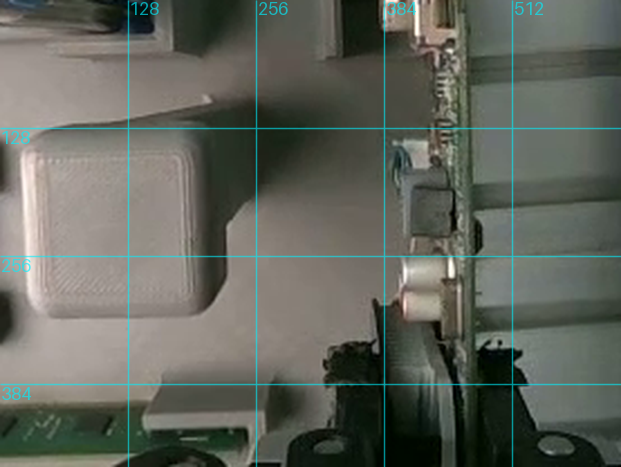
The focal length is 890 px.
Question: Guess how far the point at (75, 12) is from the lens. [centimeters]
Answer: Around 19.8 centimeters.

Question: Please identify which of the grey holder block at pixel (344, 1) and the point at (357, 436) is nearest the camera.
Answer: The point at (357, 436).

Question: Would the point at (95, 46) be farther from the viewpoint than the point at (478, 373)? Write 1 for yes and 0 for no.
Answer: 1

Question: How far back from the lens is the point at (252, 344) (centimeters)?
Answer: Around 28.4 centimeters.

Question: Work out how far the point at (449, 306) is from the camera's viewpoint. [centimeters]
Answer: Around 15.0 centimeters.

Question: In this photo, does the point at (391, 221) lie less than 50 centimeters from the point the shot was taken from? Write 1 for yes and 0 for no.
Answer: 1

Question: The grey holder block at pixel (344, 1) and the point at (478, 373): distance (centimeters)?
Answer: Around 12.2 centimeters.

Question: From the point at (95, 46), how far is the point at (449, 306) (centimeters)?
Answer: Around 13.5 centimeters.

